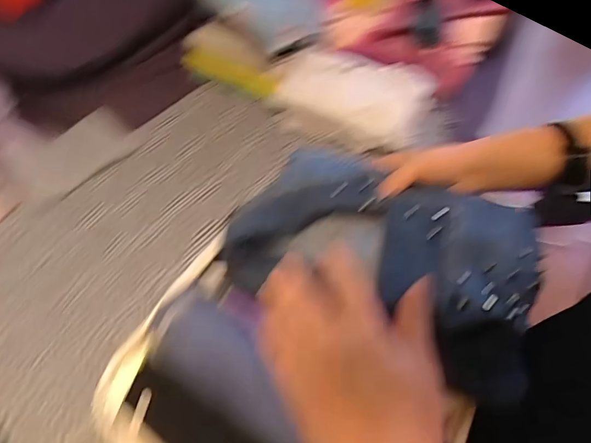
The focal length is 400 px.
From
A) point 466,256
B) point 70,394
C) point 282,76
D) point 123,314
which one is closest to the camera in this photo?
point 466,256

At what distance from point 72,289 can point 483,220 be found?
28.28 inches

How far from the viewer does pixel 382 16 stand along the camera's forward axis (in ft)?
3.191

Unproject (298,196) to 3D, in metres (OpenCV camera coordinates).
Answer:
(0.003, -0.026, 0.416)

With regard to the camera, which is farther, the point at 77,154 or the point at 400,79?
the point at 77,154

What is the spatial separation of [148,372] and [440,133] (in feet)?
2.591

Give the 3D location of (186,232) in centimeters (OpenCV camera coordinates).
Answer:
(-22.9, 2.4, 85.0)

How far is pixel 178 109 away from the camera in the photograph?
105.0 centimetres

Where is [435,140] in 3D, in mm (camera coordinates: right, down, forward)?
(318, -184, 918)

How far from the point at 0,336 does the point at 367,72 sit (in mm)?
873

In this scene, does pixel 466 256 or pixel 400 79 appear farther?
pixel 400 79

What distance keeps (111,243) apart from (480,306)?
722mm

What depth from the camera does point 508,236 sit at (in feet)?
1.230

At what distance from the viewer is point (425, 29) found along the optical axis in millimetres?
929

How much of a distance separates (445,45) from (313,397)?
2.905ft

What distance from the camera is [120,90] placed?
43.75 inches

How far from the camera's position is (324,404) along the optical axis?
0.794 feet

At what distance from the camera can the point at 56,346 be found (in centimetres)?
68.2

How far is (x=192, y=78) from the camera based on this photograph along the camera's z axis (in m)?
1.177

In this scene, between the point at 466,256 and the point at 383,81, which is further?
the point at 383,81

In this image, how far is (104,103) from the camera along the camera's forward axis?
115.2cm

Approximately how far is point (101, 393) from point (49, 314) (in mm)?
442

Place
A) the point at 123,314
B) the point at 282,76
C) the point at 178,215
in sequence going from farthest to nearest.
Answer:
the point at 282,76, the point at 178,215, the point at 123,314
